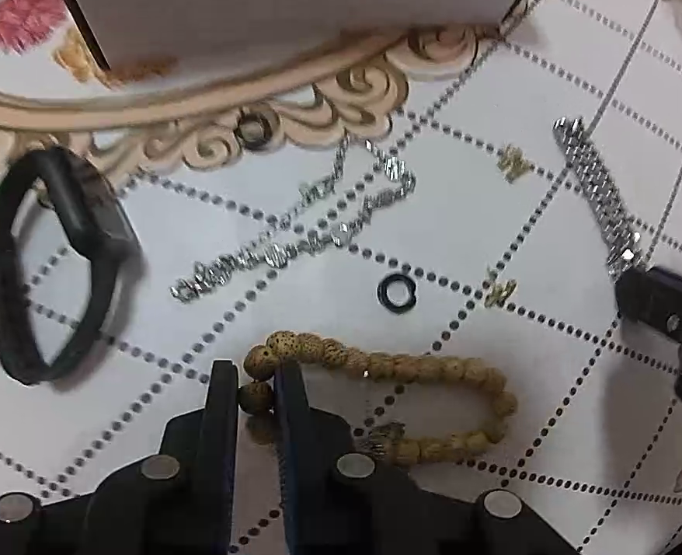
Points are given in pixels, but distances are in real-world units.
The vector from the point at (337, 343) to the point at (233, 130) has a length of 8 centimetres.
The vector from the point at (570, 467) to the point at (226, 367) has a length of 14 centimetres.
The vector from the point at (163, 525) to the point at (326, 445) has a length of 3 centimetres.
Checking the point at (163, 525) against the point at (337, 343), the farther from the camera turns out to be the point at (337, 343).
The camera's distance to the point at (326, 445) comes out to 9 centimetres.
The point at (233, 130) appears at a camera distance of 16 centimetres.
